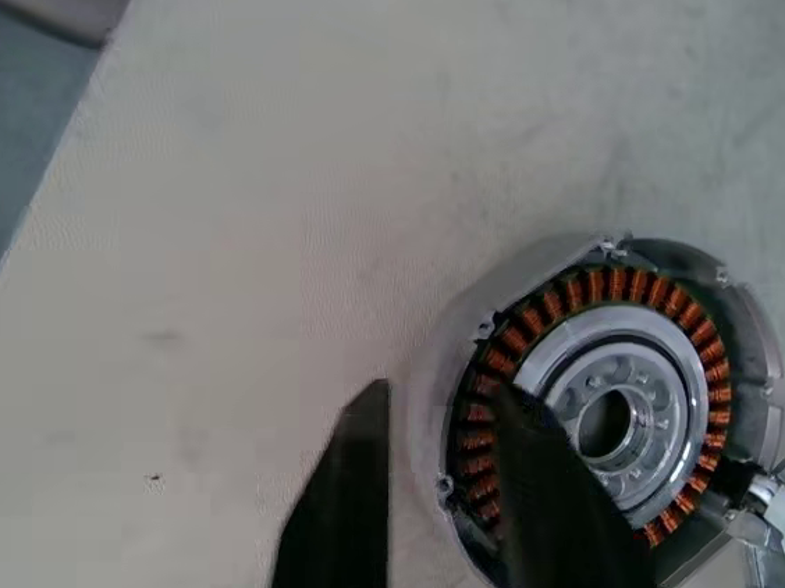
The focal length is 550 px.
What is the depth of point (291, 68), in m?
0.116
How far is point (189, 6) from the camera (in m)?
0.110
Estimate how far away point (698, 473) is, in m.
0.120
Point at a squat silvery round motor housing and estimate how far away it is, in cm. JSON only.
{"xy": [653, 357], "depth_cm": 11.3}
